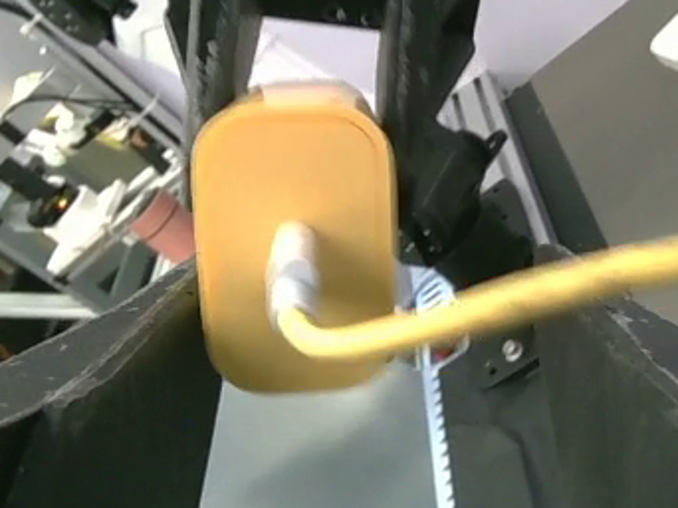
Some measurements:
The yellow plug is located 48 mm from the end effector's fingertips.
